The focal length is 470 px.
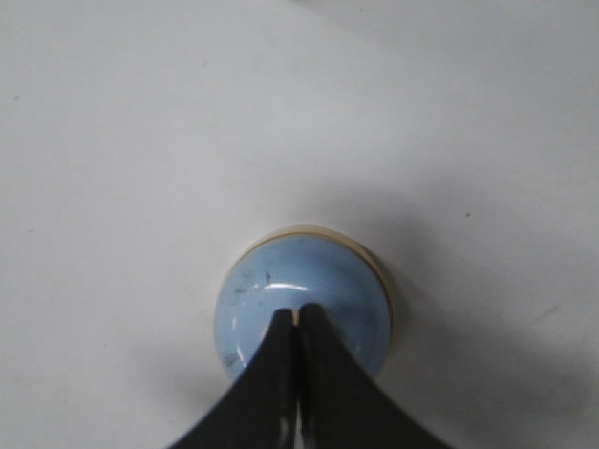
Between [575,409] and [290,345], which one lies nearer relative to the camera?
[290,345]

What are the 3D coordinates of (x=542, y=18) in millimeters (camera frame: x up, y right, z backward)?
(75, 88, -172)

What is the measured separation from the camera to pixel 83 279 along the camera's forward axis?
7.35 inches

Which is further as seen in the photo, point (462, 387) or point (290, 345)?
point (462, 387)

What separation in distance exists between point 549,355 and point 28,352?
201 mm

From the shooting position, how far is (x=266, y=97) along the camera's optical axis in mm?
179

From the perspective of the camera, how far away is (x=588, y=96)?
0.563 ft

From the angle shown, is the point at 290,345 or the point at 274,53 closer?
the point at 290,345

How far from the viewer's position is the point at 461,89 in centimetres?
17.4

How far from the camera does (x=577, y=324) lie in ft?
0.575

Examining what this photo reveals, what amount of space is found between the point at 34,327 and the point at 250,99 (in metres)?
0.124

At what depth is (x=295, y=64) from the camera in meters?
0.178

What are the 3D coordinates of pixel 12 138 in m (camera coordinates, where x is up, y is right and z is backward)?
(0.034, -0.114, -0.186)

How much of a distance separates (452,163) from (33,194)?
0.534 feet

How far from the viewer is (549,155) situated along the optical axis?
0.568 ft

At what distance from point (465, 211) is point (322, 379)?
0.115 m

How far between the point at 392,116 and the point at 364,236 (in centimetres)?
4.6

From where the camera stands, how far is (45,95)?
0.185 metres

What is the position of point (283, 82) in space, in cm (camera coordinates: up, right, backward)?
(5.4, -0.6, -17.8)

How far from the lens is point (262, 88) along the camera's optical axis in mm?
179

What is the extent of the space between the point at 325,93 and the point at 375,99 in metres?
0.019
